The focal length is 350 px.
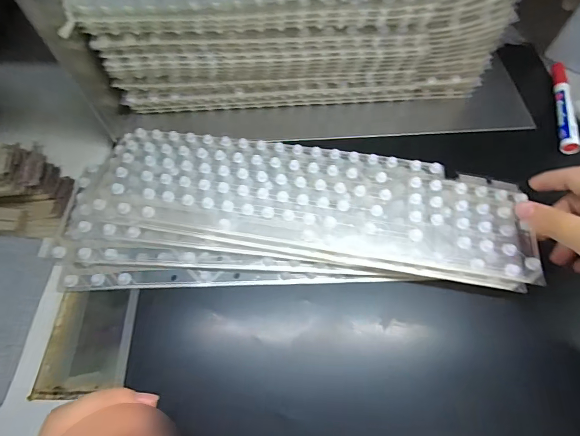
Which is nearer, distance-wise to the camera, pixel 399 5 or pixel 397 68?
pixel 399 5

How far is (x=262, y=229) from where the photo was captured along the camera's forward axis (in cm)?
31.4

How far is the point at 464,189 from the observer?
330mm

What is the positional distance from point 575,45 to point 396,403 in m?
0.490

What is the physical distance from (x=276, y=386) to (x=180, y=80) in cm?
31.9

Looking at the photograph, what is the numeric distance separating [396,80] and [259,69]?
6.15 inches

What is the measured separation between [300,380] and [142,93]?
339 millimetres

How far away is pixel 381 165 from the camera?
1.144ft

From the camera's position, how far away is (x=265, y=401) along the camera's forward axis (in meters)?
0.269

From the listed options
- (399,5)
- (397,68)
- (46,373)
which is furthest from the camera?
(397,68)

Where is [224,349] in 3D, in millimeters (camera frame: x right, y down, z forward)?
(-53, 106, 284)

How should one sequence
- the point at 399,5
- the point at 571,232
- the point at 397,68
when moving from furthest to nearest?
the point at 397,68 → the point at 399,5 → the point at 571,232

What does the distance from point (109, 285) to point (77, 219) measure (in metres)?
0.074

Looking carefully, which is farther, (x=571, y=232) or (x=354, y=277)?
(x=354, y=277)

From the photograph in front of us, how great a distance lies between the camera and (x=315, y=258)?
30.8 cm

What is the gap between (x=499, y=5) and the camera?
0.334m

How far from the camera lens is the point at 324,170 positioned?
346 millimetres

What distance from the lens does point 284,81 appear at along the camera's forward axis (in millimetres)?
393

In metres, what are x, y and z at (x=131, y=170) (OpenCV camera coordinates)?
(-0.157, -0.047, 0.350)

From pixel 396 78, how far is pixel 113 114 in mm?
324

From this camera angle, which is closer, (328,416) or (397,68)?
(328,416)

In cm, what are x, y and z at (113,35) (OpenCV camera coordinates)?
(-16.8, -17.3, 33.6)

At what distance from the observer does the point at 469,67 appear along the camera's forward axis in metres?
0.393
